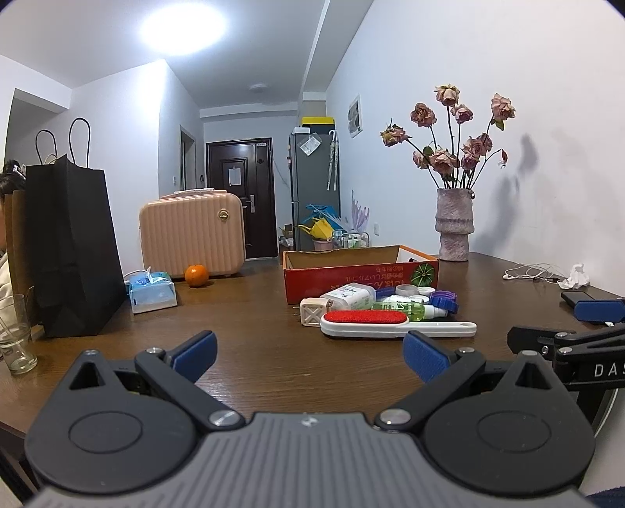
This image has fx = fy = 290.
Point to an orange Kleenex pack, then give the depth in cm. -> Orange Kleenex pack not found.
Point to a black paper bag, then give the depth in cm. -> (74, 250), 38.1 cm
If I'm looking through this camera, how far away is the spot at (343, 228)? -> About 283.3 cm.
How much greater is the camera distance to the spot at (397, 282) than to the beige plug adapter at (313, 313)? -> About 12.3 cm.
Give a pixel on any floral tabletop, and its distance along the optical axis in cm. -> Not visible.
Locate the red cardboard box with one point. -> (359, 278)
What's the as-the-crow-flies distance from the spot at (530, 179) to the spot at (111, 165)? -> About 344.2 cm.
